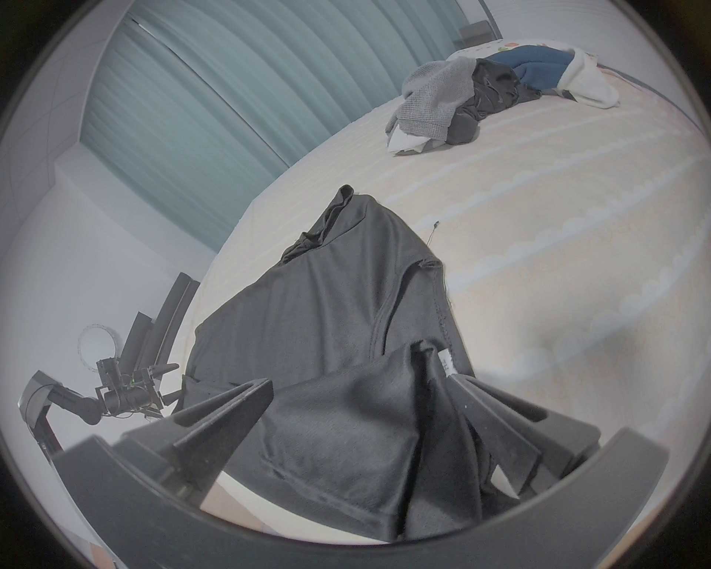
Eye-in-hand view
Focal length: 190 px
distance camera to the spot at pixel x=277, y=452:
0.129 m
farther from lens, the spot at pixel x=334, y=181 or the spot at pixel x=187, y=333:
The spot at pixel x=187, y=333
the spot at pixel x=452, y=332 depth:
0.123 m
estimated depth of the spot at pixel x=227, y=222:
1.841 m
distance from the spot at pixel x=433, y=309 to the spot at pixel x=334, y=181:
0.399 m
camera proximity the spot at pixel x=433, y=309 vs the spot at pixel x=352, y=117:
The spot at pixel x=433, y=309
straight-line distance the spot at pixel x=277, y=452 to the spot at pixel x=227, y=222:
2.340 m
